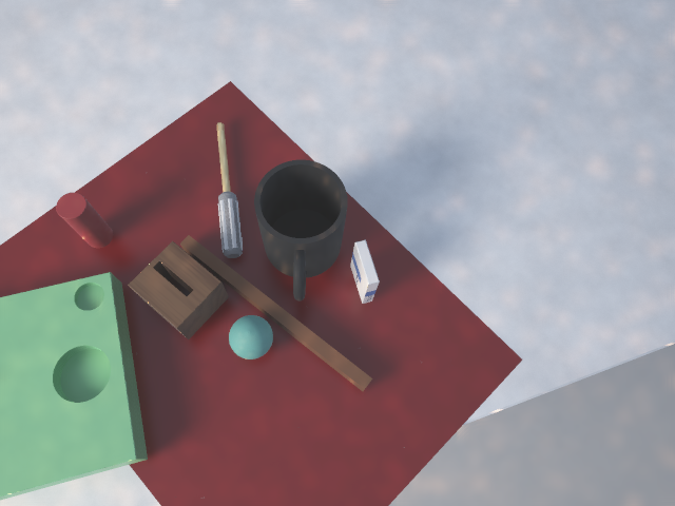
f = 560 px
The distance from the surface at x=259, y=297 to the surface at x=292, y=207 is 10 centimetres.
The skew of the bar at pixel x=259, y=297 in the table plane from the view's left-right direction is 38 deg.
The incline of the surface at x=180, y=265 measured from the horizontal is 0 deg.
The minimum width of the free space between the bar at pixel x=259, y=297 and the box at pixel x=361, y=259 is 5 centimetres.
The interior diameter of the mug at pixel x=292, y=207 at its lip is 7 centimetres.
